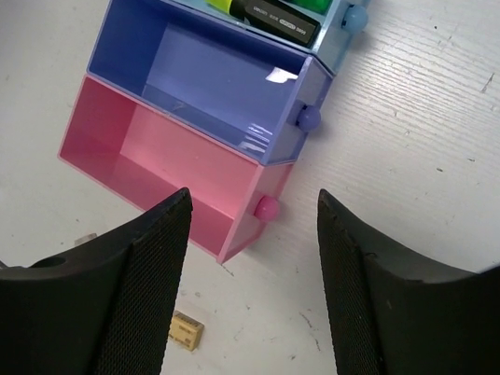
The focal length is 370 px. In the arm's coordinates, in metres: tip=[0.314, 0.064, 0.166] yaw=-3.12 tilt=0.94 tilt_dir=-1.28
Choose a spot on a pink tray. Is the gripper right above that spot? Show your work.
Pink tray: at (136, 151)
Where the gripper would land: (325, 179)
Error right in the picture ~ -0.183 m
Error up in the picture ~ 0.022 m
Picture right, in the arm's axes = (cos(yaw), sin(yaw)) = (cos(-3.12), sin(-3.12)) = (-1.000, -0.022)
Picture up, in the arm's axes = (-sin(yaw), cos(yaw)) = (0.022, -1.000)
Move = error right * picture right + error up * picture up = -0.183 * (-1.000, -0.022) + 0.022 * (0.022, -1.000) = (0.183, -0.018) m
Target = tip + move = (0.314, 0.064) + (0.183, -0.018) = (0.497, 0.046) m
Distance to move = sqrt(0.183**2 + (-0.018)**2) = 0.184 m
Lined up (within 0.02 m)? 0.184 >= 0.02, so no
